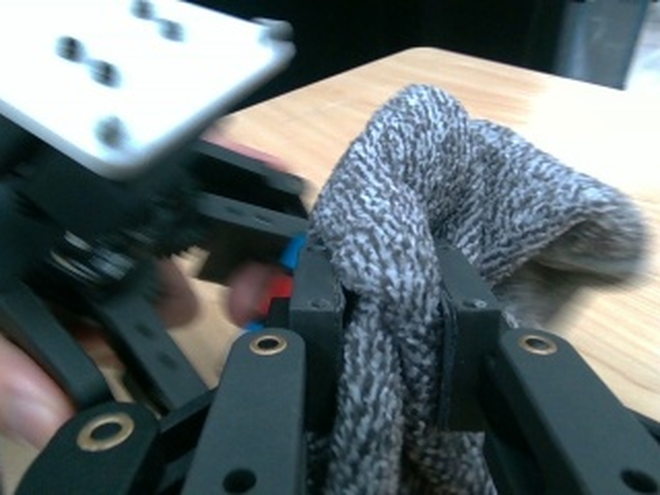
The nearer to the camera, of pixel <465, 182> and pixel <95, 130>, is pixel <95, 130>.
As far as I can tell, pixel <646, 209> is 311 mm from the camera.
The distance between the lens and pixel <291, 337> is 71 mm.
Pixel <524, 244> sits 103 mm from the camera.
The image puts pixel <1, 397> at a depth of 103 mm.
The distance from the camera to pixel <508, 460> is 64 mm.
